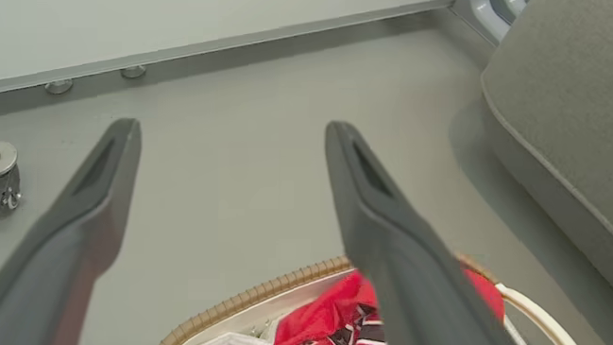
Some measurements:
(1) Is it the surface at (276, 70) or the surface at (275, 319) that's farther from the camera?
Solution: The surface at (276, 70)
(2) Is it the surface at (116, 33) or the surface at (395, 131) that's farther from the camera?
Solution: The surface at (395, 131)
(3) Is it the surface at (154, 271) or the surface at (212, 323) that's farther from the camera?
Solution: The surface at (154, 271)
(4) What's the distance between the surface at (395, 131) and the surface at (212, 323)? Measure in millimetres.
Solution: 429 millimetres
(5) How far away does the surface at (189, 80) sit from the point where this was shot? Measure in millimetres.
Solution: 679 millimetres
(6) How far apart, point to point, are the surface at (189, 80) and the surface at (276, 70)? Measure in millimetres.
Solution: 141 millimetres
